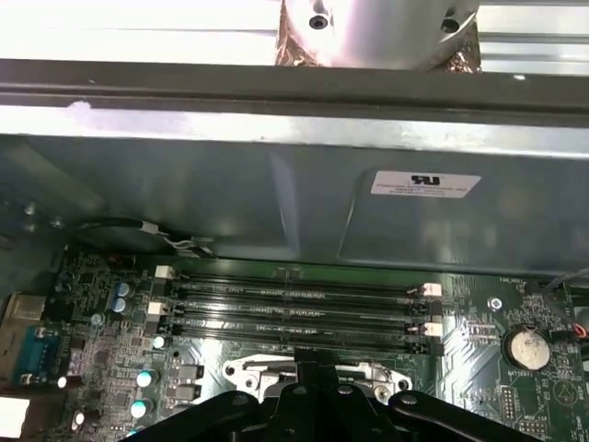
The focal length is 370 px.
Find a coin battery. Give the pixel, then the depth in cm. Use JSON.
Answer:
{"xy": [529, 348], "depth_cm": 19.4}

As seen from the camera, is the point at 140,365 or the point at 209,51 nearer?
the point at 140,365

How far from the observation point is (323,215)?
0.146m

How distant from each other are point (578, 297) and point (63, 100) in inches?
10.74

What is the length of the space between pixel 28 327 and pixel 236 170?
0.573 feet

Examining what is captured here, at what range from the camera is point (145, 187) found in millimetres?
138

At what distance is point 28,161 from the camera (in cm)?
12.2

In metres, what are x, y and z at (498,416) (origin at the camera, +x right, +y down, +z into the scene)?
(0.108, 0.100, 0.190)

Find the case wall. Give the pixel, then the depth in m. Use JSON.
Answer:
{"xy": [277, 193], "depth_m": 0.130}

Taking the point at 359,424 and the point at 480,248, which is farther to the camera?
the point at 480,248

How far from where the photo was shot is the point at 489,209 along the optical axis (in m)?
0.127

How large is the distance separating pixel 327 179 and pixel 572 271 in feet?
0.552

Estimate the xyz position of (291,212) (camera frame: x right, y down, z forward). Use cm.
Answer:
(-0.1, -0.6, 14.6)

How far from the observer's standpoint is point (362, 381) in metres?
0.193

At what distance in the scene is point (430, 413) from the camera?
102mm

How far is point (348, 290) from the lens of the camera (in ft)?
0.695

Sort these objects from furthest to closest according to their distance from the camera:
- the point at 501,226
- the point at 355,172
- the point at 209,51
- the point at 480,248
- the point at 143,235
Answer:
the point at 209,51, the point at 143,235, the point at 480,248, the point at 501,226, the point at 355,172

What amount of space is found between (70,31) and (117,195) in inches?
10.65

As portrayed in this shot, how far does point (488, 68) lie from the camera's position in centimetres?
28.6
